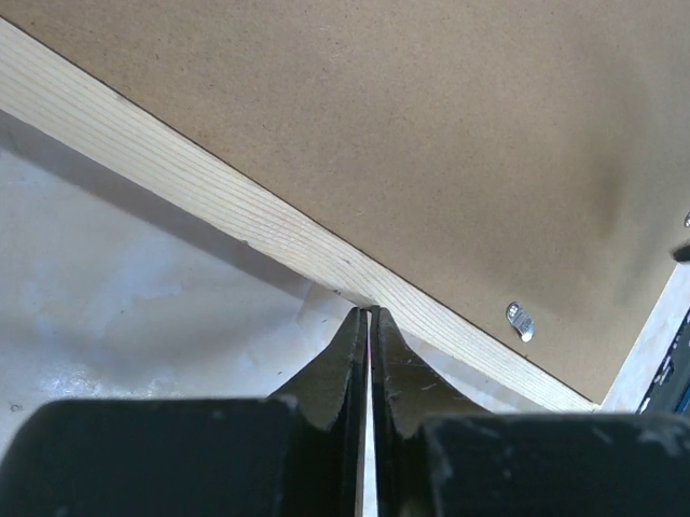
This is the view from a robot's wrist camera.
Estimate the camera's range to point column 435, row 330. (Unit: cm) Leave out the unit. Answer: 17
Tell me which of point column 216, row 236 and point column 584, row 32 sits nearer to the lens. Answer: point column 216, row 236
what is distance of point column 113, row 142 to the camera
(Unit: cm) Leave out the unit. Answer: 11
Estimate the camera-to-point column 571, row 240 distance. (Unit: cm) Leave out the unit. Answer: 20
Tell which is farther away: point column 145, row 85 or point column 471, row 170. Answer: point column 471, row 170
